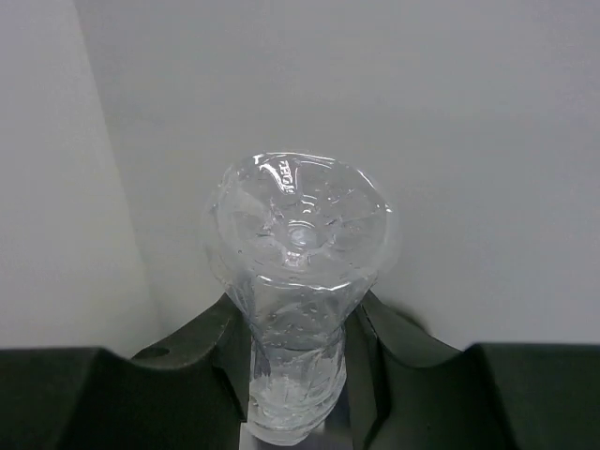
1. Point [465, 259] is less than 30 cm from camera, true? True or false?
false
2. How much distance separates the camera from point [544, 280] in centimetres?
48.2 cm
3. Depth-wise, which is further back, point [20, 108] or point [467, 297]?
point [20, 108]
4. Is point [564, 123] less than 70 cm away from where the picture was taken? True or false?
true
5. Quick check: how far is point [544, 280] from point [564, 123] in centimetres?
20.3 cm
6. Can you tell how far point [461, 270] is from the camera in centimetres?
53.5 cm
7. Estimate how far from the lens point [535, 19] is. Measure in centimetres.
38.3 cm
